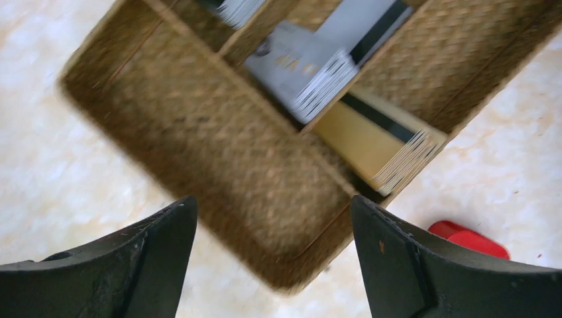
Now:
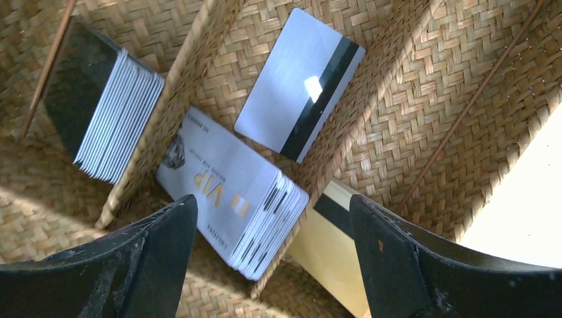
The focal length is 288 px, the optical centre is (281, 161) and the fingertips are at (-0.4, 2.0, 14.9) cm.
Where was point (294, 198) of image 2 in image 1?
[348, 68]
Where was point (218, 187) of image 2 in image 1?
[294, 61]
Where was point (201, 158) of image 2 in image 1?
[283, 48]
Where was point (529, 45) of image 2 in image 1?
[534, 28]
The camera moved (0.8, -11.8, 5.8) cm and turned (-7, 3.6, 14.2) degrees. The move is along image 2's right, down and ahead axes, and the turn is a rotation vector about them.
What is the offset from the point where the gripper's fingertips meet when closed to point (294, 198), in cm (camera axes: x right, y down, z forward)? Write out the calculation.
Match in image 1: (348, 68)
Lens distortion: small
Without the rotation = (348, 68) rotated by (7, -3.6, -14.2) degrees = (302, 17)
Parallax in y = 17 - 198 = -181 px
Pixels from centre = 17 - 161 = -144 px
Depth = (focal length × move down - pixels from centre × move ahead) / parallax = (288 × (-11.8) - (-144) × 5.8) / (-181) = (-3398.4 - (-835.2)) / (-181) = -2563.2 / (-181) = 14.2 cm
Right of the camera = (x - centre x) × depth / focal length = (294 - 281) × 14.2 / 288 = 0.6 cm
Down from the camera = (y - centre y) × depth / focal length = (198 - 161) × 14.2 / 288 = 1.8 cm
From the fingertips = (right, down, depth) - fingertips = (0.6, 1.8, 14.2) - (-0.4, 2.0, 14.9) = (1.0, -0.2, -0.7) cm
Between the fingers? yes
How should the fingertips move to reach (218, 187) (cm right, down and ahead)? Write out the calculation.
Match in image 1: (294, 61)
Lens distortion: small
Without the rotation = (294, 61) rotated by (7, -3.6, -14.2) degrees = (245, 22)
Parallax in y = 22 - 187 = -165 px
Pixels from centre = 22 - 161 = -139 px
Depth = (focal length × move down - pixels from centre × move ahead) / parallax = (288 × (-11.8) - (-139) × 5.8) / (-165) = (-3398.4 - (-806.2)) / (-165) = -2592.2 / (-165) = 15.7 cm
Right of the camera = (x - centre x) × depth / focal length = (218 - 281) × 15.7 / 288 = -3.4 cm
Down from the camera = (y - centre y) × depth / focal length = (187 - 161) × 15.7 / 288 = 1.4 cm
From the fingertips = (right, down, depth) - fingertips = (-3.4, 1.4, 15.7) - (-0.4, 2.0, 14.9) = (-3.0, -0.6, 0.8) cm
Between the fingers? maybe
